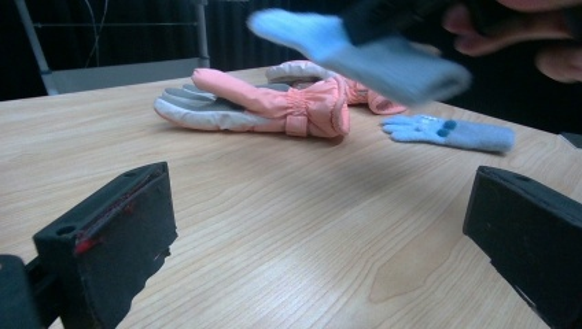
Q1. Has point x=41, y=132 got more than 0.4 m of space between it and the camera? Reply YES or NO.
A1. NO

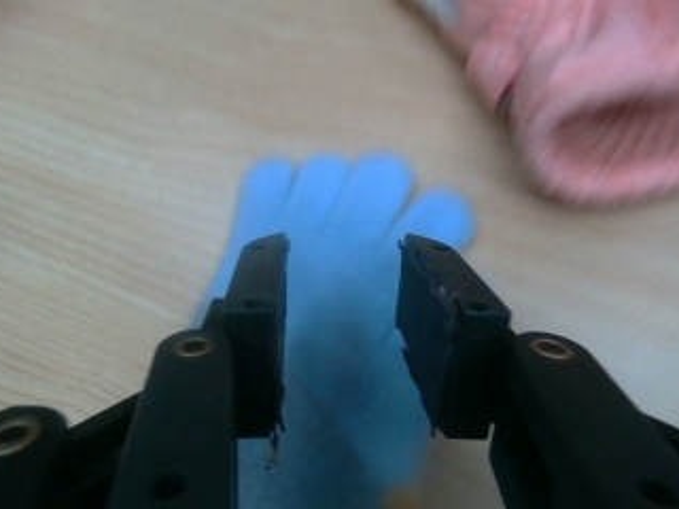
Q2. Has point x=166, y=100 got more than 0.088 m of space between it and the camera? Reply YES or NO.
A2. YES

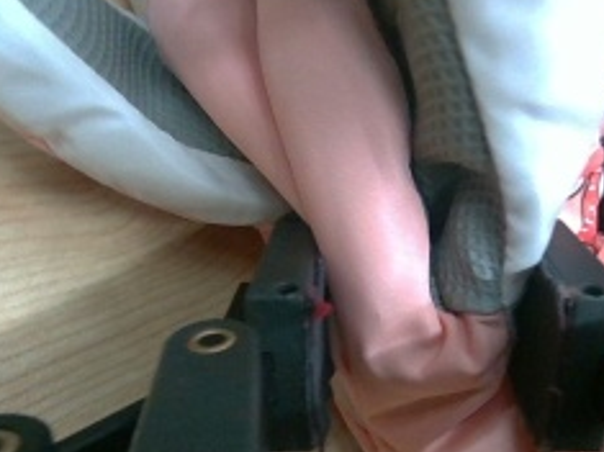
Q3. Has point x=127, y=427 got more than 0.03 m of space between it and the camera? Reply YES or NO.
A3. YES

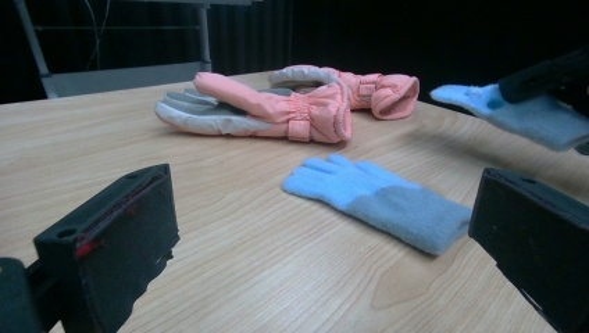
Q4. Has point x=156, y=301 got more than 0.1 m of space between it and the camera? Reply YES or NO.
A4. YES

